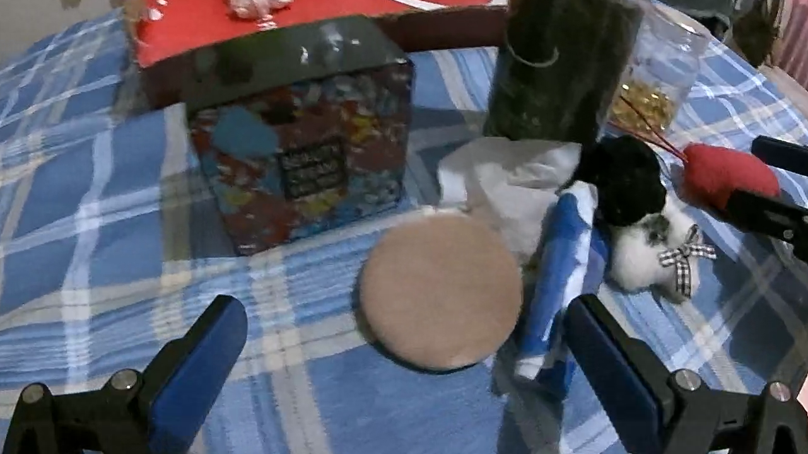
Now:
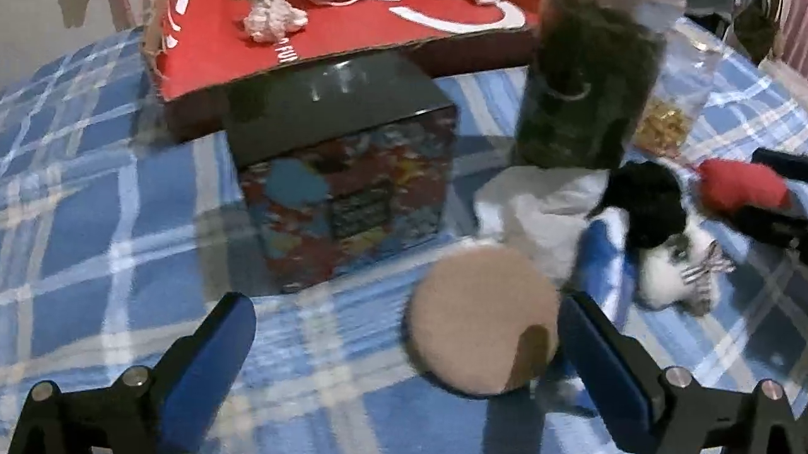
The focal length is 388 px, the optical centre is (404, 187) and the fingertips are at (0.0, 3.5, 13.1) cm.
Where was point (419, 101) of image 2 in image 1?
[374, 55]
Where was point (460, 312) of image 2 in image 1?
[415, 281]
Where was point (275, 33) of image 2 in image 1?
[259, 9]
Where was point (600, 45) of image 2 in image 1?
[573, 13]
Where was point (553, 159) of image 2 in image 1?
[522, 129]
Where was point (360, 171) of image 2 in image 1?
[310, 124]
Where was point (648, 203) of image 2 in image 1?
[621, 176]
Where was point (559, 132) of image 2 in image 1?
[528, 101]
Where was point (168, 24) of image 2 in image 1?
out of view
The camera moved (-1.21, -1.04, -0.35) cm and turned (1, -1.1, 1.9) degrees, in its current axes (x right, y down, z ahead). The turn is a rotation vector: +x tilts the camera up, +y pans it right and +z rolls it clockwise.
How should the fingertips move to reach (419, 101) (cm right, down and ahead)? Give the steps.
In image 1: (374, 55)
Lens distortion: small
Without the rotation = (374, 55) rotated by (-1, 1.1, -1.9) degrees = (377, 64)
Disparity in x = 377 - 419 = -42 px
Pixels from centre = 377 - 404 = -27 px
Depth = (focal length * move right - pixels from centre * move ahead) / disparity = (388 * (-1.21) - (-27) * (-0.35)) / (-42) = (-469.48 - 9.45) / (-42) = -478.93 / (-42) = 11.4 cm
Right of the camera = (x - centre x) * depth / focal length = (419 - 404) * 11.4 / 388 = 0.4 cm
Down from the camera = (y - centre y) * depth / focal length = (101 - 187) * 11.4 / 388 = -2.5 cm
Offset = (right, down, depth) - fingertips = (0.4, -2.5, 11.4) - (0.0, 3.5, 13.1) = (0.4, -6.0, -1.7) cm
If I closed now, would that point be between the fingertips? no
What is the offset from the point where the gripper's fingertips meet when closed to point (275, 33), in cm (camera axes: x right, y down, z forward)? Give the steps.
In image 1: (259, 9)
Lens distortion: too large to triangulate
Depth by eye ~ 26.7 cm
Right of the camera ~ -9.8 cm
Down from the camera ~ -11.8 cm
Offset = (right, down, depth) - fingertips = (-9.8, -11.8, 26.7) - (0.0, 3.5, 13.1) = (-9.8, -15.3, 13.6) cm
If I closed now, would that point be between the fingertips? no
